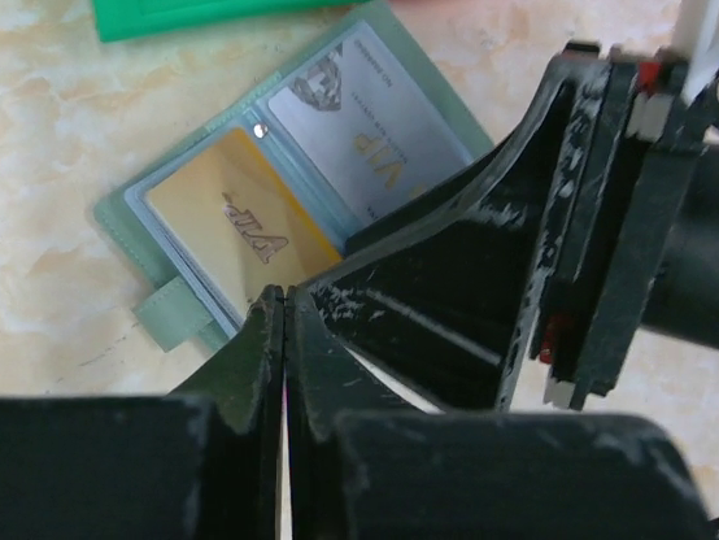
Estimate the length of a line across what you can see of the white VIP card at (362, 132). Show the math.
Real size ~ 5.9 cm
Edges: (317, 169), (418, 88)
Apparent size = sqrt((418 - 317)**2 + (169 - 88)**2) = 129 px
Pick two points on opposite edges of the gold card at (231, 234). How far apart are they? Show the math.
Real size ~ 4.9 cm
Edges: (195, 261), (290, 191)
Apparent size = sqrt((290 - 195)**2 + (261 - 191)**2) = 118 px
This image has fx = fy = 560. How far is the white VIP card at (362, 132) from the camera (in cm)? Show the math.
Distance from the camera = focal length * real size / apparent size = 560 * 5.9 / 129 = 25.6 cm
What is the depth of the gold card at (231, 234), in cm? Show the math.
Distance from the camera = focal length * real size / apparent size = 560 * 4.9 / 118 = 23.3 cm
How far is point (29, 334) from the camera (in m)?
0.209
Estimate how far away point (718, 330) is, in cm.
14.4
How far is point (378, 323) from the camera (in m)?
0.180
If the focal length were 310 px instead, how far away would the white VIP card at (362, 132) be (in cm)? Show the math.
Distance from the camera = focal length * real size / apparent size = 310 * 5.9 / 129 = 14.2 cm
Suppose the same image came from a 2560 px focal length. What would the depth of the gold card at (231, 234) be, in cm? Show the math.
Distance from the camera = focal length * real size / apparent size = 2560 * 4.9 / 118 = 106.3 cm
